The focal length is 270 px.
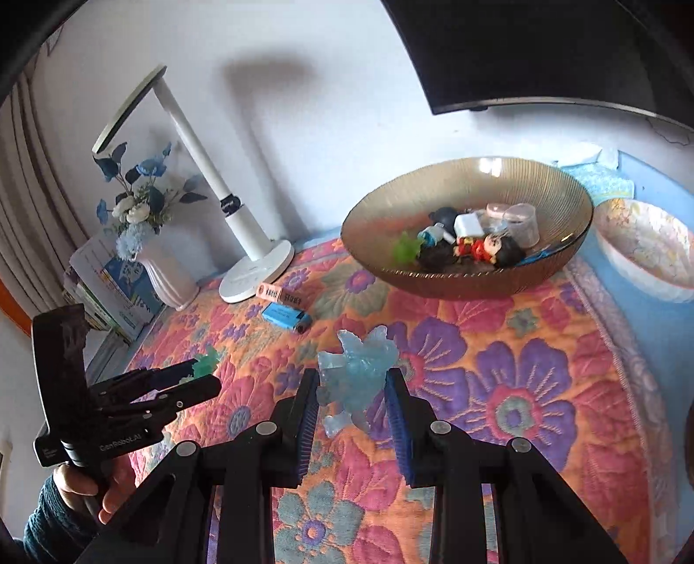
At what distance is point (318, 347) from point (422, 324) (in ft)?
0.345

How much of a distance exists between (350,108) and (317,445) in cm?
45.5

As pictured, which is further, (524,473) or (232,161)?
(232,161)

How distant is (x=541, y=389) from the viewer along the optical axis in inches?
5.36

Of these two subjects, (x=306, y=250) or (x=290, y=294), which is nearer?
(x=290, y=294)

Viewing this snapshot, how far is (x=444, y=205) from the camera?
0.355 m

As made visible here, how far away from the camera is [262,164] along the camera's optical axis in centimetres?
45.7

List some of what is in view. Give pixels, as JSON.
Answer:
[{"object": "flowered bowl", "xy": [643, 247]}, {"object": "brown ribbed glass bowl", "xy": [389, 216]}]

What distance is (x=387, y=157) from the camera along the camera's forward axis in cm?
42.0

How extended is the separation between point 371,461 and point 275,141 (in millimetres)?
486

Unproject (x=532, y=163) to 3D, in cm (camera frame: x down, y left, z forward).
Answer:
(-15.6, -23.1, 25.7)

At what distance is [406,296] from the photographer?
0.884 feet

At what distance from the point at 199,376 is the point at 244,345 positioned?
4.77 inches

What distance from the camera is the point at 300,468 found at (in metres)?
0.066

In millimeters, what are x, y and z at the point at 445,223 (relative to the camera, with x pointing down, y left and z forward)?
(-71, -118, 305)

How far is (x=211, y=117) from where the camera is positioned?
39.9cm

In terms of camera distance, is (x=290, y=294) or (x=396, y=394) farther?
(x=290, y=294)

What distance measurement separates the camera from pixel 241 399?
9.59 inches
